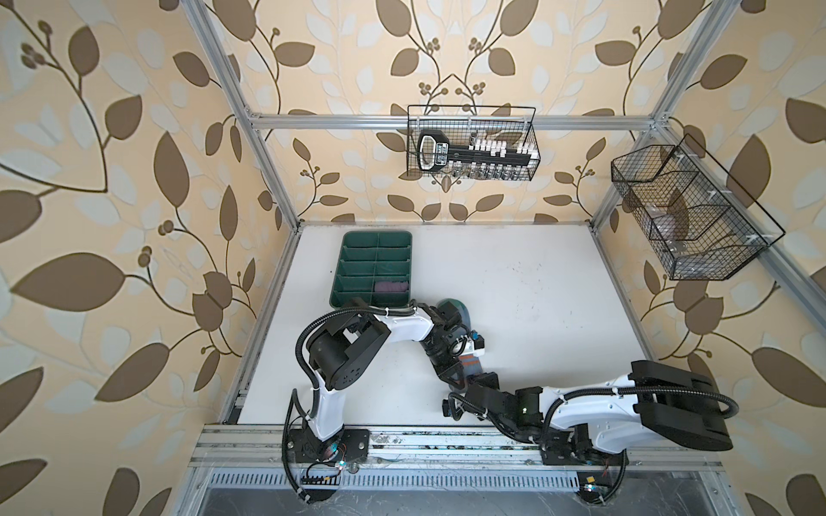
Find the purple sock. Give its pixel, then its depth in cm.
(379, 286), 98.0 cm
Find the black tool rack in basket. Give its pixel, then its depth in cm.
(477, 158), 84.6 cm
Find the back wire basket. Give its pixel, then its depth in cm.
(469, 142), 82.1 cm
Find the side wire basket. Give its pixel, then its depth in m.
(703, 225), 0.738 m
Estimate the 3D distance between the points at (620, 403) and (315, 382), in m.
0.48
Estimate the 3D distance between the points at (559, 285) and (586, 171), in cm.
39.9
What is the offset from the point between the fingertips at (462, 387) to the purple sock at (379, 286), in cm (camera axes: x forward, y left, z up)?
14.8, 23.9, 25.1
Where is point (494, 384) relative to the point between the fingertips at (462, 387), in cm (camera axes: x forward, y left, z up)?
-7.7, -6.7, 3.9
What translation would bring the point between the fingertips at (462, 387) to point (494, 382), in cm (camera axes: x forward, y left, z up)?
-7.6, -6.8, 4.4
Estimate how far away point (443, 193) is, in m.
1.16
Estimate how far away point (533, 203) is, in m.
1.19
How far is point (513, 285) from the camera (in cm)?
107.9
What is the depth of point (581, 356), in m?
0.92
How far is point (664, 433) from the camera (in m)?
0.42
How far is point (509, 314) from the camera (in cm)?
98.5
